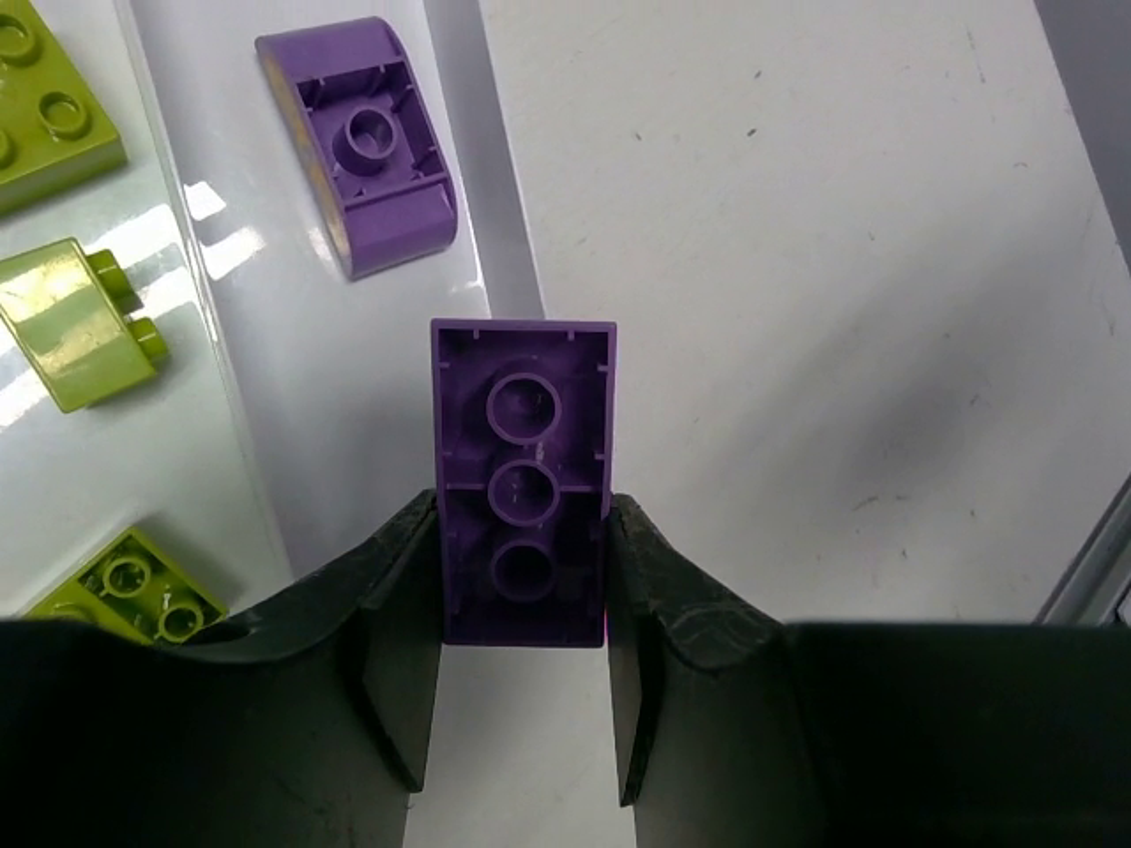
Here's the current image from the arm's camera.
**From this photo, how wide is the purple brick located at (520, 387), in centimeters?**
approx. 3.2 centimeters

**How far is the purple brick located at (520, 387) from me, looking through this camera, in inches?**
approx. 5.0 inches

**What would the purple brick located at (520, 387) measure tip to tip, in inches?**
approx. 2.5 inches

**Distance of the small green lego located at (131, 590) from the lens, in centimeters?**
approx. 15.8 centimeters

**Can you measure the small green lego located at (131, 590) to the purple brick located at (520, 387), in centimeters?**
approx. 10.6 centimeters

